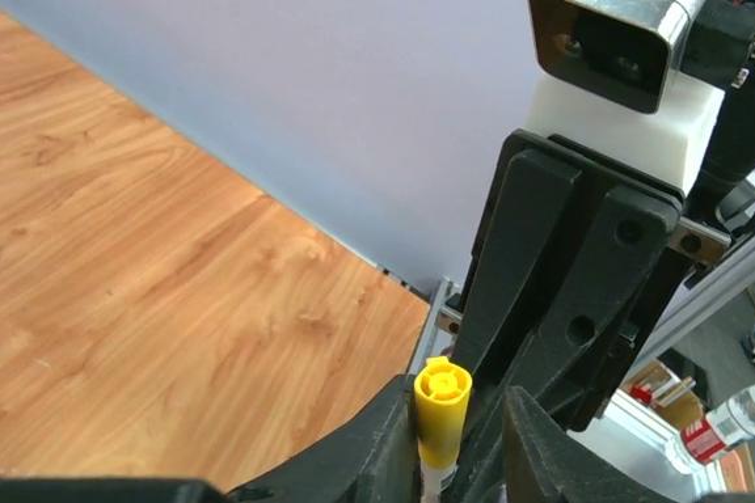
Question: how far away is the marker from the camera in this shot
Measure in centimeters. Just the number.
Answer: 13

